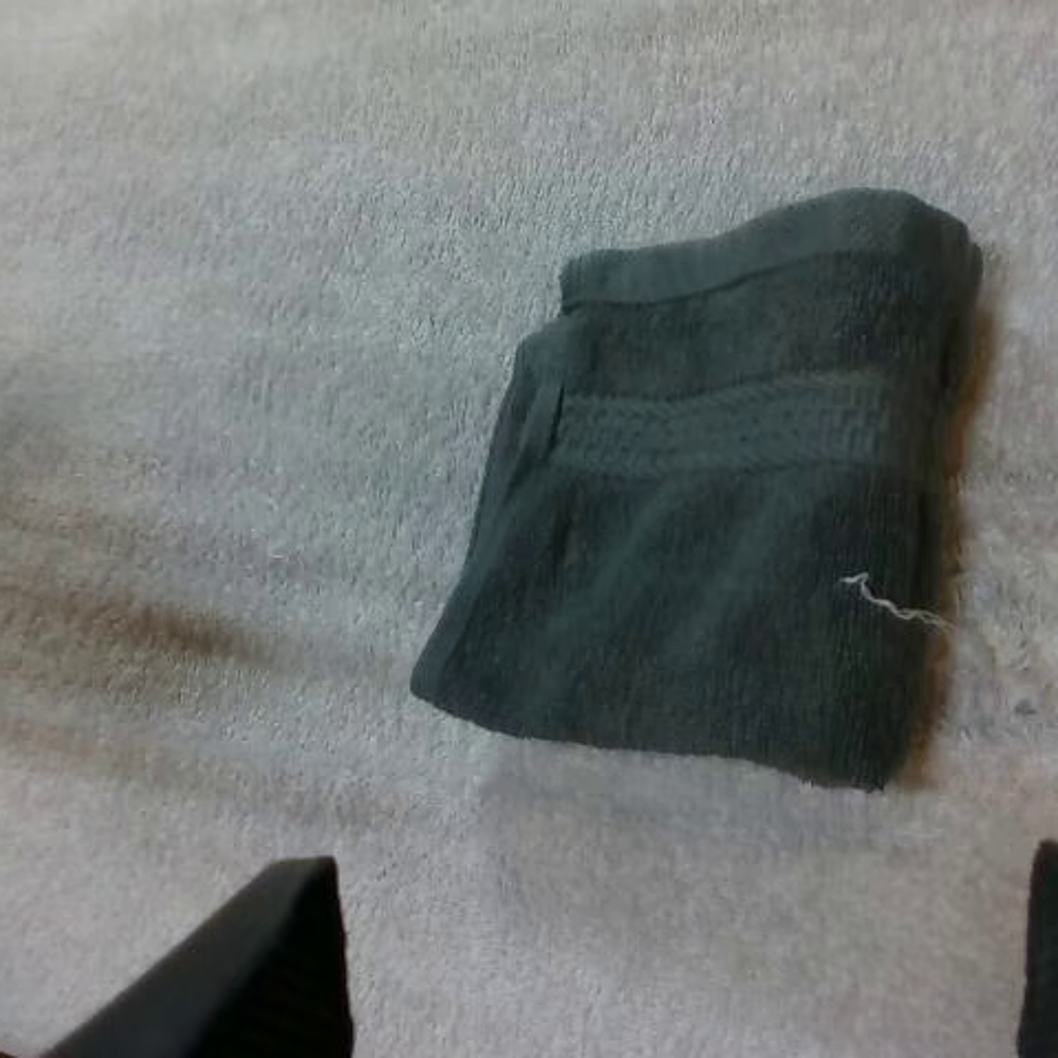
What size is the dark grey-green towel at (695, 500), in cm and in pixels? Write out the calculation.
True size ≈ 14.5 cm
Opposite edges: (658, 750), (737, 229)
Size in the image = √((737 − 658)² + (750 − 229)²) = 527 px
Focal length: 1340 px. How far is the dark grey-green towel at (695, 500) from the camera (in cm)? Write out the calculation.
Distance = focal length × true size ÷ size in the image = 1340 × 14.5 ÷ 527 = 36.9 cm
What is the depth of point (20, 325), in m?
0.520
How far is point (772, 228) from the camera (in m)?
0.367
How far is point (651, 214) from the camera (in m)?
0.403
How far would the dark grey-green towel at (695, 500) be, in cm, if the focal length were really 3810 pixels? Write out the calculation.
Distance = focal length × true size ÷ size in the image = 3810 × 14.5 ÷ 527 = 104.8 cm
